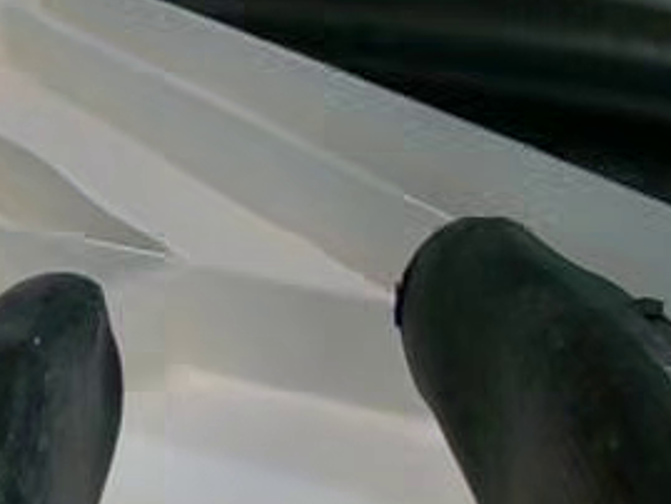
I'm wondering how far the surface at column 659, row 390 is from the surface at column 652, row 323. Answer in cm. 0.9 cm
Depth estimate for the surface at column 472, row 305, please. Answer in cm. 9.1 cm
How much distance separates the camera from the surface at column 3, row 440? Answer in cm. 6.6 cm
